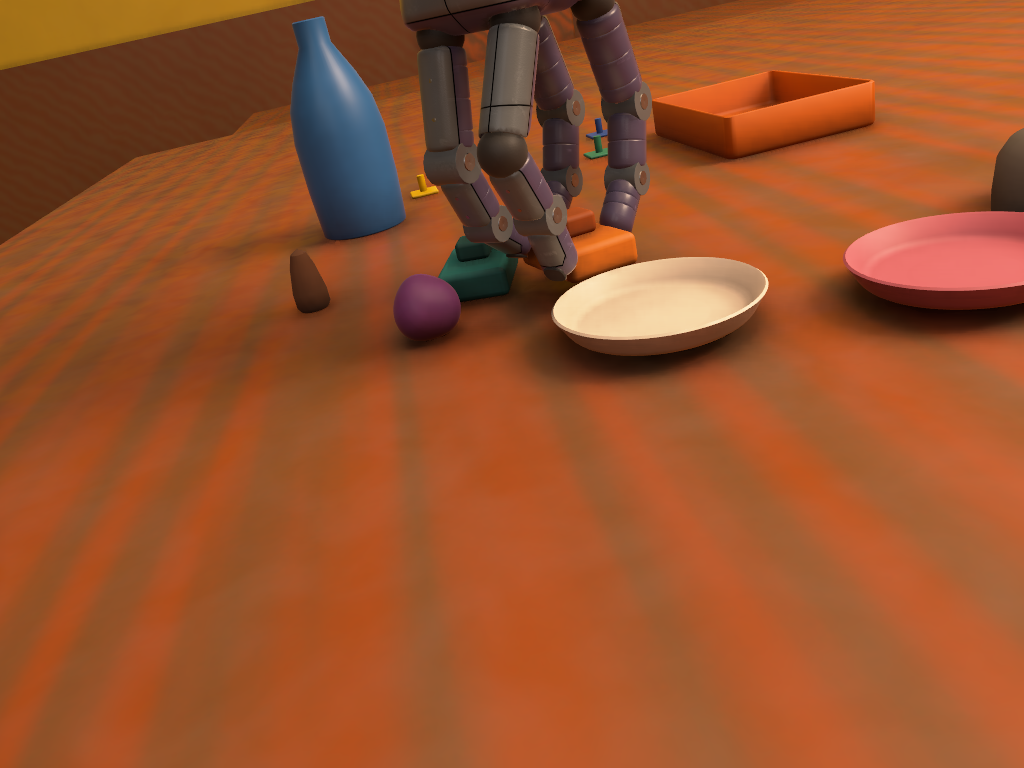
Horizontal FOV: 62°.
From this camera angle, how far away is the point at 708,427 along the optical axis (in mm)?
315

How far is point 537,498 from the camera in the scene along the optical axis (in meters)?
0.29

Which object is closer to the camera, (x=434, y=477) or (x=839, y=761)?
(x=839, y=761)

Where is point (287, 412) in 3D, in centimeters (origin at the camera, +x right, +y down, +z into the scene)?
(-10.7, 1.4, 40.8)

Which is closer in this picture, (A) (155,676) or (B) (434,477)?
(A) (155,676)

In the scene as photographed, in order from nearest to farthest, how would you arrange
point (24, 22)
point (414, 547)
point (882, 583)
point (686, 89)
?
point (882, 583) → point (414, 547) → point (686, 89) → point (24, 22)

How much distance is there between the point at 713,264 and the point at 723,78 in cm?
77.6

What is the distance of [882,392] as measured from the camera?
1.025 ft

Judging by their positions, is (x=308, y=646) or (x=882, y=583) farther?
(x=308, y=646)

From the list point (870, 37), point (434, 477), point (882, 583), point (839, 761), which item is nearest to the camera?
point (839, 761)

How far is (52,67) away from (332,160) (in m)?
2.15

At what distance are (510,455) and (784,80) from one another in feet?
2.12

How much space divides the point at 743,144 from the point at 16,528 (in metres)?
0.57

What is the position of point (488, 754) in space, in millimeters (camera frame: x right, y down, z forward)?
(-6, 87, 200)

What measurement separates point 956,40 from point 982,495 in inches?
37.29

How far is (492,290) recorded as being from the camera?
49.5 cm

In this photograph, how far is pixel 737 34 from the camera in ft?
5.14

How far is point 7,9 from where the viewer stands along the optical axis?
2303mm

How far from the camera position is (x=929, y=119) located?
2.216 ft

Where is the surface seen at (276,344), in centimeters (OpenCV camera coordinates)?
(-13.9, -2.3, 50.2)

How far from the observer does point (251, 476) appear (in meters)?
0.35

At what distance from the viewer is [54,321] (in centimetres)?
66.2

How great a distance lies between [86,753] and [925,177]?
0.54 meters
